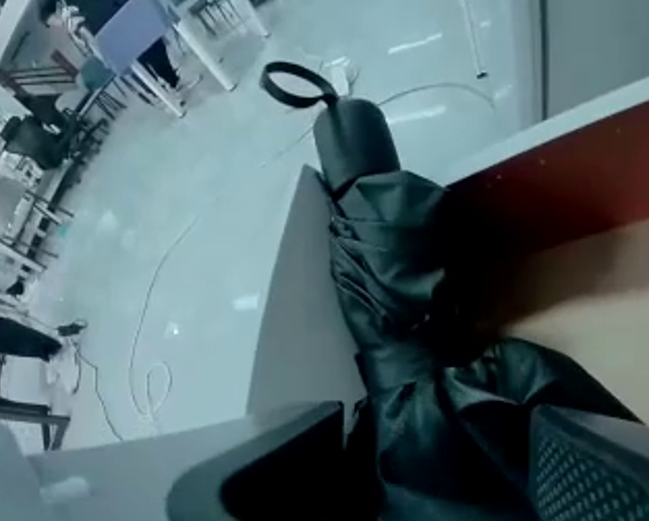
Relative to the camera, the spot at pixel column 195, row 235 sits at a depth of 136 centimeters.
Going straight from the spot at pixel column 303, row 11 to the spot at pixel column 297, row 50 covers 81 centimeters.
Going straight from the spot at pixel column 146, row 227 to the spot at pixel column 538, row 156 covers 192 centimeters.
The spot at pixel column 266, row 57 appears at a camera distance of 196 centimeters.
The additional distance from the camera to the spot at pixel column 297, row 50, beyond the spot at pixel column 538, row 156, is 165 centimeters.
From the camera, the spot at pixel column 303, row 11 is more distant than the spot at pixel column 629, row 15 by 194 centimeters.
From the viewpoint of this photo, the spot at pixel column 146, row 227 is 171 centimeters away.
